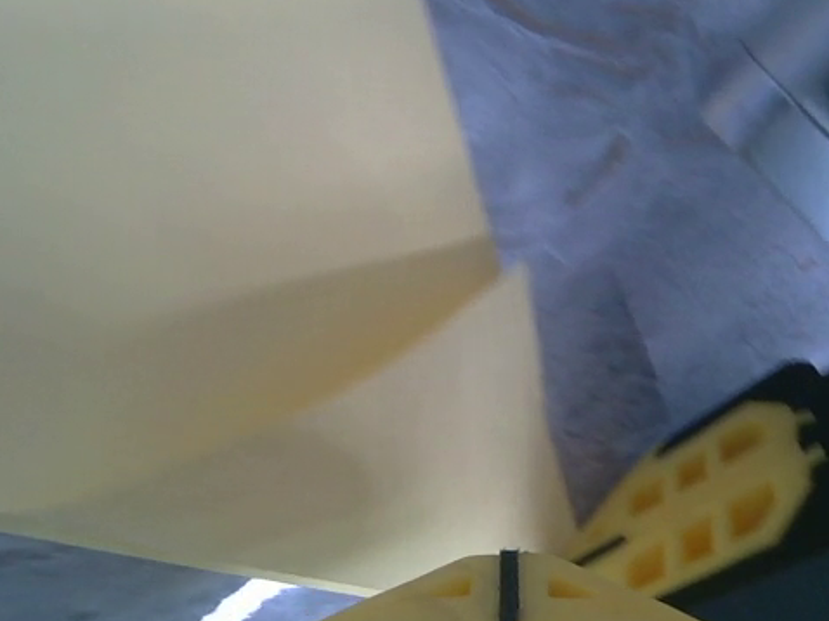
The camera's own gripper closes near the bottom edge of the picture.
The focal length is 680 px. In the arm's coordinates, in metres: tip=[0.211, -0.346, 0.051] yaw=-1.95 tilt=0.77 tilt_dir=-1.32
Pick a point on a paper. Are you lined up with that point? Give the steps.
Paper: pixel (196, 183)
Going straight down, the gripper lands at: (377, 529)
Offset right in the image ≈ -0.031 m
Offset up in the image ≈ 0.058 m
Image right, in the arm's axes = (cos(yaw), sin(yaw)) = (cos(-1.95), sin(-1.95)) = (-0.370, -0.929)
Image up, in the arm's axes = (-sin(yaw), cos(yaw)) = (0.929, -0.370)
Move = offset right × image right + offset up × image up = -0.031 × (-0.370, -0.929) + 0.058 × (0.929, -0.370) = (0.065, 0.007) m
New position = tip + move = (0.211, -0.346) + (0.065, 0.007) = (0.276, -0.339) m
Distance to move = √(0.065² + 0.007²) = 0.065 m
Lined up (within 0.02 m)? 0.065 ≥ 0.02, so no
